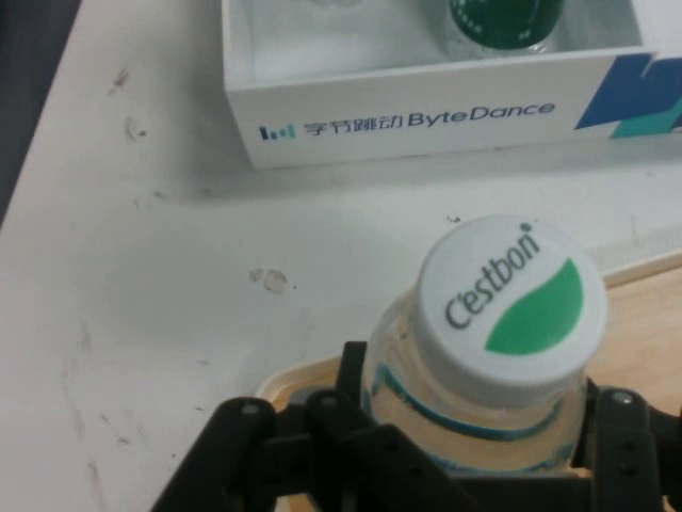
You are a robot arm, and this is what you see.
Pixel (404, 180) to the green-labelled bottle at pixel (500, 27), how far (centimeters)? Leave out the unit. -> 9.2
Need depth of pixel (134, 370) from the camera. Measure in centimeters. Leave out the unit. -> 33.4
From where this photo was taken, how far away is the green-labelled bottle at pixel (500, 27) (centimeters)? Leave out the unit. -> 32.7
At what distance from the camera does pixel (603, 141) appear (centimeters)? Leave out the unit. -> 36.3
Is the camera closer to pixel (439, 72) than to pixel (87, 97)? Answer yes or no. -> yes
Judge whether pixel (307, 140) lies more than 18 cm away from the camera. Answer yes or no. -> yes
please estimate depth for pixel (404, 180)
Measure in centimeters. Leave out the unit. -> 36.2
